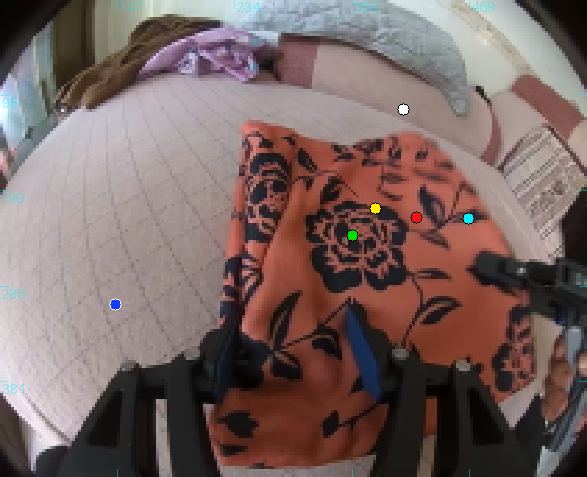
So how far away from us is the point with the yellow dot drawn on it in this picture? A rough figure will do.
Approx. 16 centimeters.

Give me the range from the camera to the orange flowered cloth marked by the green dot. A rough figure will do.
Approx. 15 centimeters.

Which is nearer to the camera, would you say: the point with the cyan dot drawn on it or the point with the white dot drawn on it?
The point with the cyan dot drawn on it.

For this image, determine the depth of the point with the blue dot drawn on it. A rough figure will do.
Approx. 12 centimeters.

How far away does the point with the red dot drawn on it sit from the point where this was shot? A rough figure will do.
Approx. 17 centimeters.

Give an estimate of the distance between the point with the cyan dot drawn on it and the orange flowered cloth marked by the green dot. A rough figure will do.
Approx. 13 centimeters.

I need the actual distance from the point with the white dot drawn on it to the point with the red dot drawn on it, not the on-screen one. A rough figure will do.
Approx. 53 centimeters.

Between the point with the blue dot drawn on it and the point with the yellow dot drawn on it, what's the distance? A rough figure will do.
Approx. 21 centimeters.

